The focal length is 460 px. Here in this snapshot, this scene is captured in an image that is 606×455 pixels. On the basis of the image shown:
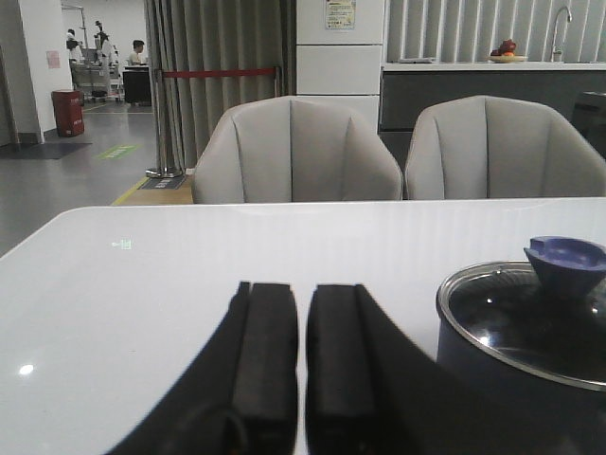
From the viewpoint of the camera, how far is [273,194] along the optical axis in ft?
3.867

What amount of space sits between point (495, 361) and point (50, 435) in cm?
32.2

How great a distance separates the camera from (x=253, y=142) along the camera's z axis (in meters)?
1.151

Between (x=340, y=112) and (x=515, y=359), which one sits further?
(x=340, y=112)

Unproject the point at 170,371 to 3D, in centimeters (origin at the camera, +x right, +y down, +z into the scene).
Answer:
(-11.9, 14.7, 41.9)

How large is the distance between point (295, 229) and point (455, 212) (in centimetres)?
29.9

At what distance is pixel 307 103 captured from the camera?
3.945 feet

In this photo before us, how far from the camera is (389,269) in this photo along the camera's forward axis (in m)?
0.617

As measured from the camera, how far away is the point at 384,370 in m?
0.078

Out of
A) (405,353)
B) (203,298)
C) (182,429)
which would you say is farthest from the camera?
(203,298)

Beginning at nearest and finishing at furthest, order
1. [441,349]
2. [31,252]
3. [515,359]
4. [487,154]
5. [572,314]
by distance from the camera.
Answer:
[515,359], [572,314], [441,349], [31,252], [487,154]

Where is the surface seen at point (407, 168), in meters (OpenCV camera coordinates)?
(0.249, -0.092, 1.114)

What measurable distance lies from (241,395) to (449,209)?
828 millimetres

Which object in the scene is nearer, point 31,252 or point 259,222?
point 31,252

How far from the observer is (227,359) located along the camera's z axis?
80mm

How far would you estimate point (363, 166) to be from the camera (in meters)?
1.121

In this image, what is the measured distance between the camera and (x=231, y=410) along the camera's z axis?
68mm

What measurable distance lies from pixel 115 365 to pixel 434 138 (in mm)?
946

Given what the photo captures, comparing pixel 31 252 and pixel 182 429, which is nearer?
pixel 182 429

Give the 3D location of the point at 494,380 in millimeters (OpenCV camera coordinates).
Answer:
(122, 111, 300)

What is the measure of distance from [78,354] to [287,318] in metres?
0.419

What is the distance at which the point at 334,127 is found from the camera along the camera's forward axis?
3.823ft

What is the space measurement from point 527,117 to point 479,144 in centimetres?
13.4
